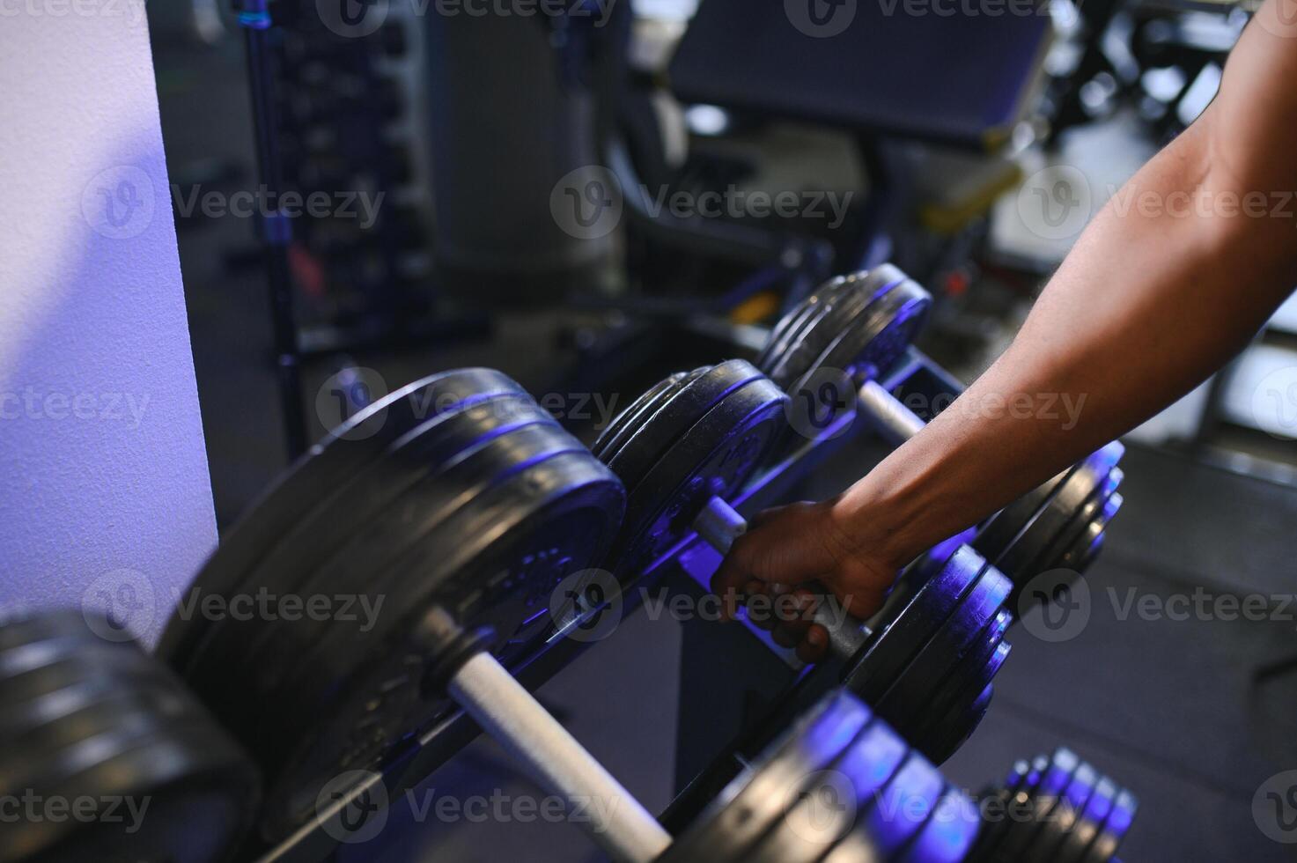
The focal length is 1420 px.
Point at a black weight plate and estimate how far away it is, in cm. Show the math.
Pixel: (418, 579)
Edges: (270, 832), (589, 454)
Apparent span = sqrt((589 - 270)**2 + (832 - 454)**2) = 495 px
Physical span ~ 22.0 cm
Distance from the camera = focal length * physical span / apparent span = 1420 * 22.0 / 495 = 63.1 cm
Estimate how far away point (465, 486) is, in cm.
62.4
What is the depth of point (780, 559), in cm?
80.9
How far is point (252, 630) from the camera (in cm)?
61.4
